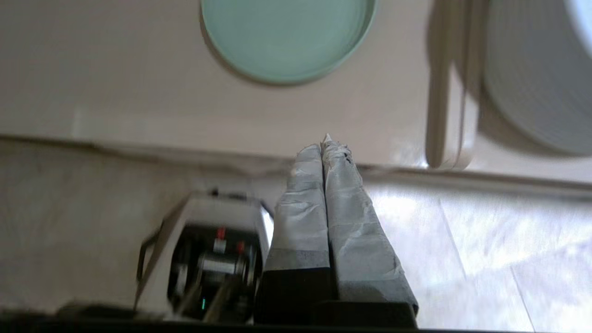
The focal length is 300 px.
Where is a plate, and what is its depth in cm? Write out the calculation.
Position in the image: (287, 37)
Endpoints: (206, 42), (360, 42)
Apparent size = 360 - 206 = 154 px
Real size ~ 18.5 cm
Depth = focal length * real size / apparent size = 300 * 18.5 / 154 = 36.0 cm
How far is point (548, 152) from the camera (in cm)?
32.7
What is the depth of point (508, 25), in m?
0.251
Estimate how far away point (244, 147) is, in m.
0.352
